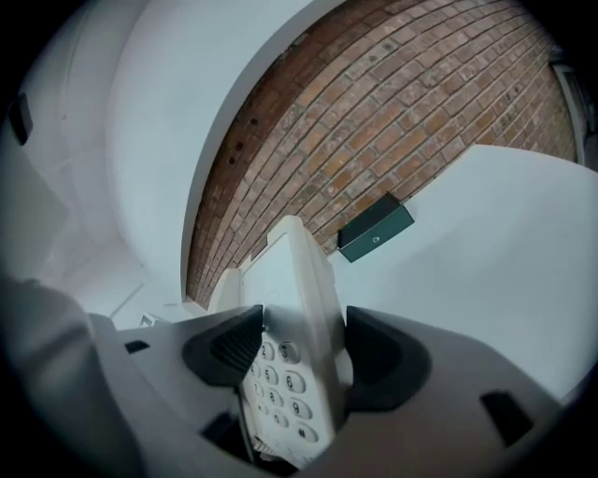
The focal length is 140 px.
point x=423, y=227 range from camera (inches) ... 12
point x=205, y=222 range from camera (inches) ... 32
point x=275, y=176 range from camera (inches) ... 21
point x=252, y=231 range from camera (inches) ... 28
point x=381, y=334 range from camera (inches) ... 2
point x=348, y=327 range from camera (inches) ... 3
